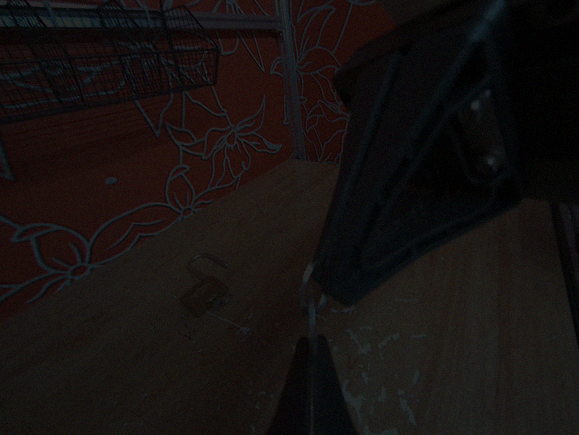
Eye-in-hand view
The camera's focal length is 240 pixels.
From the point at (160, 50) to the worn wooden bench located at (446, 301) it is 27.2 inches.
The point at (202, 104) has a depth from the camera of 25.0 inches.
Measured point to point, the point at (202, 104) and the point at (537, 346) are 29.4 inches apart.
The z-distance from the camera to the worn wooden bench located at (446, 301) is 12.5 inches.
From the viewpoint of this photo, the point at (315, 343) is 3.4 inches away.
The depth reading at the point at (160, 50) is 21.1 inches.
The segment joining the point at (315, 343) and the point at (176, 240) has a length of 21.3 inches.
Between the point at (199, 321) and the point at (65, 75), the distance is 17.8 inches.
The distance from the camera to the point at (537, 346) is 9.9 inches.
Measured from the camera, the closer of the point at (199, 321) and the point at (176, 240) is the point at (199, 321).
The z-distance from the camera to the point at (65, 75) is 17.5 inches.
